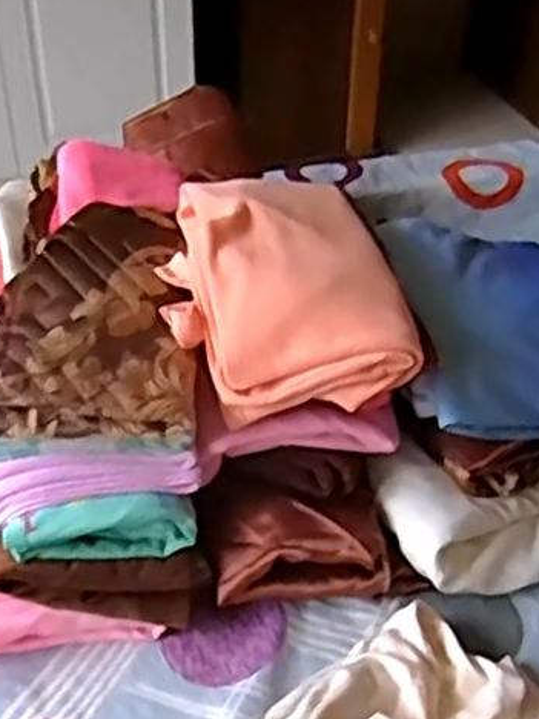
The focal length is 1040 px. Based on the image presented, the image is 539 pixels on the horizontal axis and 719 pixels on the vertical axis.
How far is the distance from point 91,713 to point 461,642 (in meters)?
0.260

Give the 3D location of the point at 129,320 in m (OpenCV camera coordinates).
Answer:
(-0.097, -0.026, 0.723)

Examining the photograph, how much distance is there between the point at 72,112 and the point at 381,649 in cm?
140.6

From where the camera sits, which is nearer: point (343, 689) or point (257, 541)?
point (343, 689)

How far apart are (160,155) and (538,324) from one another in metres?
0.418

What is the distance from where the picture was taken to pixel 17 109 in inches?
73.21

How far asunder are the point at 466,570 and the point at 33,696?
325mm

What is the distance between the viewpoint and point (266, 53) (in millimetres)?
1961

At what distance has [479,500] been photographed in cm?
79.1

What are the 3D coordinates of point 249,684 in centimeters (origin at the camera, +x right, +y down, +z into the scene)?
(-1.4, 22.5, 70.8)

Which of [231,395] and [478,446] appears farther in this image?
[478,446]

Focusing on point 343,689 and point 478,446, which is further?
point 478,446

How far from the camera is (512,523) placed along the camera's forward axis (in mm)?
795

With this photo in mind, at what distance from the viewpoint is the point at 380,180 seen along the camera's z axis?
1.211 m

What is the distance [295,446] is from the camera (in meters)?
0.742

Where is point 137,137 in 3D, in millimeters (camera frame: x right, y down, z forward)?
(-132, -219, 1052)

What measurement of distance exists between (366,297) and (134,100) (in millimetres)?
1316

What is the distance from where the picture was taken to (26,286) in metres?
0.735

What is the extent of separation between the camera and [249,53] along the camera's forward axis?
6.410ft

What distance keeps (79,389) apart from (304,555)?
196 mm

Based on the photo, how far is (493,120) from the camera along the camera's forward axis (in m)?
2.531
